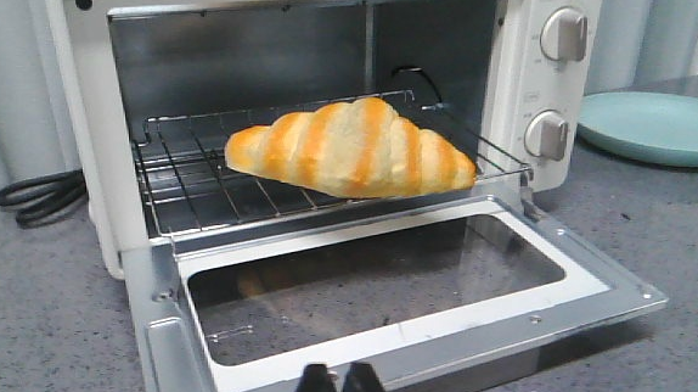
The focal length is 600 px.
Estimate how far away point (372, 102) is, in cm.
36.9
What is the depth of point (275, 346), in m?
0.366
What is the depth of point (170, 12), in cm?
32.3
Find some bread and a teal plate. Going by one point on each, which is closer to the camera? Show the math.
Bread: at (345, 150), depth ≈ 34.8 cm
Teal plate: at (662, 129), depth ≈ 66.4 cm
Depths: 34.8 < 66.4
Answer: bread
